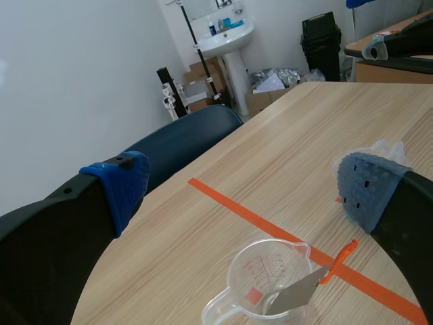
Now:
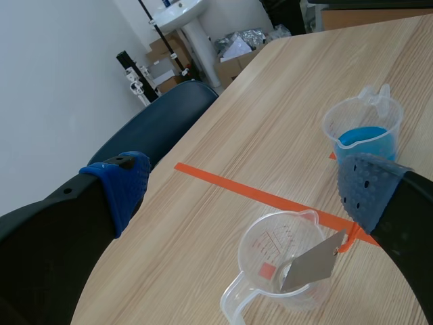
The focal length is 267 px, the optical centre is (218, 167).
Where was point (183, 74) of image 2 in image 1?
[215, 98]
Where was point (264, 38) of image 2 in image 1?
[298, 78]
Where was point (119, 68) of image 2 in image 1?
[157, 81]
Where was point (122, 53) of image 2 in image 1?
[162, 69]
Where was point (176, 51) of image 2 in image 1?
[213, 76]
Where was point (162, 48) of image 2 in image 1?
[201, 71]
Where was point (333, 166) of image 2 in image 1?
[337, 210]
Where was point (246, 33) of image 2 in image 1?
[282, 71]
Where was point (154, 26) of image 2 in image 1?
[197, 49]
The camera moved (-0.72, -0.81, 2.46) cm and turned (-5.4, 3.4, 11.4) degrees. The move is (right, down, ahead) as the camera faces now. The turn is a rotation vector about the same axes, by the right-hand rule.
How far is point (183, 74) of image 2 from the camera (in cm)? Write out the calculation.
In image 1: (215, 98)
Lens distortion: small
Without the rotation = (215, 98) rotated by (5.4, -3.4, -11.4) degrees = (182, 74)
Parallax in x = 182 - 183 = -1 px, too small to triangulate
Depth by eye ~ 192.5 cm
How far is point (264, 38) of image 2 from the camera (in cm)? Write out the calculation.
In image 1: (298, 78)
Lens distortion: small
Without the rotation = (298, 78) rotated by (5.4, -3.4, -11.4) degrees = (262, 38)
Parallax in x = 262 - 264 = -2 px, too small to triangulate
Depth by eye ~ 222.4 cm
